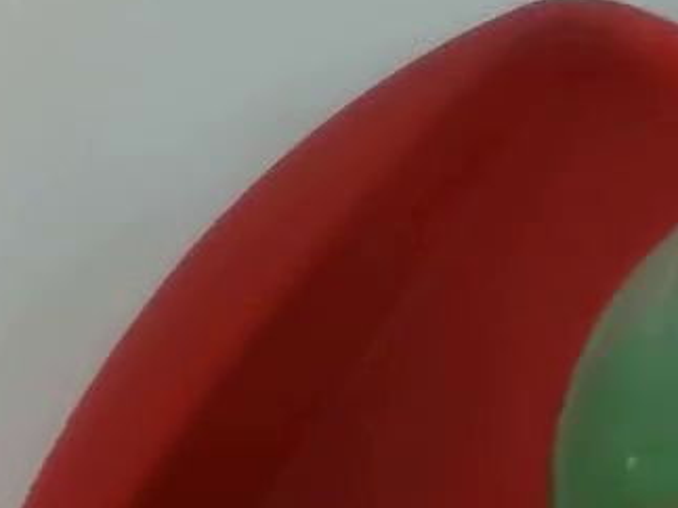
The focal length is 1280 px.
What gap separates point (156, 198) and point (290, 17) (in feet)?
0.207

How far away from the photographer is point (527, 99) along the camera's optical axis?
0.300m

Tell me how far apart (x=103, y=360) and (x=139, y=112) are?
0.226 ft

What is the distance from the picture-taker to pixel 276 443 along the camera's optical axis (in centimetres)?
26.2

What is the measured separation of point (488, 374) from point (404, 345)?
0.063ft

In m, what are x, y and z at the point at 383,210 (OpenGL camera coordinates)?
(0.009, 0.009, -0.278)

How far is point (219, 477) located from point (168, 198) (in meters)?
0.081

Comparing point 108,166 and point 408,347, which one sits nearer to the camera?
point 408,347

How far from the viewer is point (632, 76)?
30.7cm

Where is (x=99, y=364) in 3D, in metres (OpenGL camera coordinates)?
(-0.053, -0.025, -0.285)

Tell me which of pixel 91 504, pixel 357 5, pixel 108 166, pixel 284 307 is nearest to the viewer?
pixel 91 504

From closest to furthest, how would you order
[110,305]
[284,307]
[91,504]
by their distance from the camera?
[91,504] → [284,307] → [110,305]

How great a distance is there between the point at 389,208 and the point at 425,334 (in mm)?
29

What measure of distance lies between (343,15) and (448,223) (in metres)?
0.076

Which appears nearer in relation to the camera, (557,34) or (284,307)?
(284,307)

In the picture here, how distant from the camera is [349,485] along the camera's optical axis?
10.47 inches

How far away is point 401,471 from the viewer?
268mm

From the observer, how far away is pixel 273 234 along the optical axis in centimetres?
26.8

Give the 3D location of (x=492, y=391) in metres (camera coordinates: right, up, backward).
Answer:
(0.033, -0.030, -0.277)

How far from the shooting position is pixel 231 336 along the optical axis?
0.842 feet

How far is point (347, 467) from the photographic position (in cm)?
26.8

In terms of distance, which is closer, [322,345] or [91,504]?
[91,504]

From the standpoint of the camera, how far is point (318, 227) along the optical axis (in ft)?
0.886
